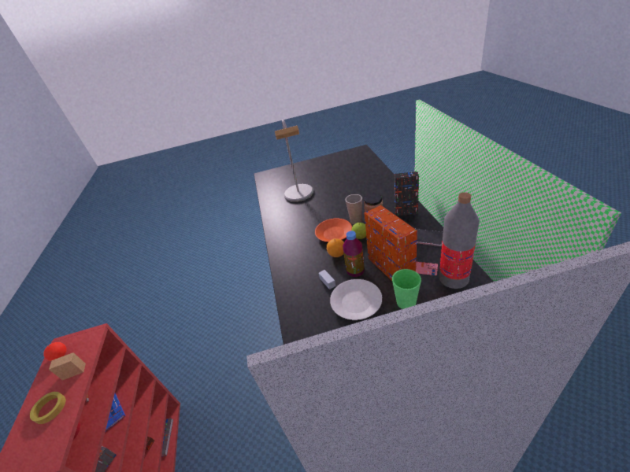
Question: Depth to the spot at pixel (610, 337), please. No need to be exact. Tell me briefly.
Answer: 177 cm from the camera.

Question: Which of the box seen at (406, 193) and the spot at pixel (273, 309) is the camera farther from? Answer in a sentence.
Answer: The farther one is the spot at pixel (273, 309).

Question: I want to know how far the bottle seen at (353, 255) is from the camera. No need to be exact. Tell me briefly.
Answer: Looks like 106 cm.

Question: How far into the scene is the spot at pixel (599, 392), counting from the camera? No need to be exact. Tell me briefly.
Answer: About 158 cm from the camera.

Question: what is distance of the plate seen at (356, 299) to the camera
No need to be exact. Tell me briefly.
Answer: Roughly 105 cm from the viewpoint.

